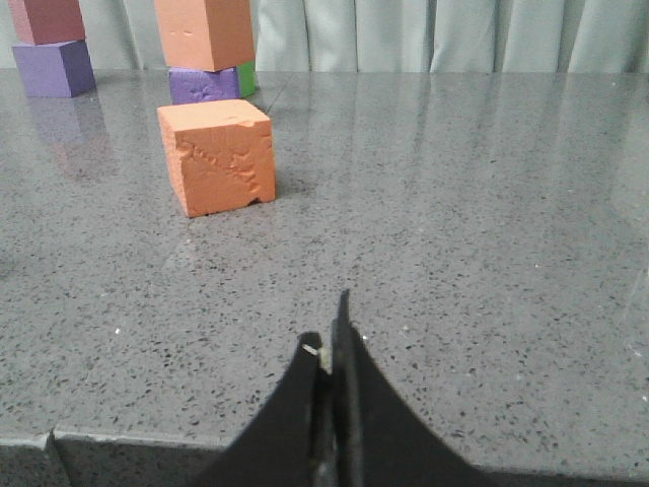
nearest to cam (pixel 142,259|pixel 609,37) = Pixel 142,259.
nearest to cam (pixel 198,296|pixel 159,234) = Pixel 198,296.
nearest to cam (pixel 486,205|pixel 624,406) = Pixel 624,406.
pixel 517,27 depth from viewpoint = 67 cm.
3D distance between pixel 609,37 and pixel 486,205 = 49 cm.
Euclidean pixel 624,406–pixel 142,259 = 24 cm.
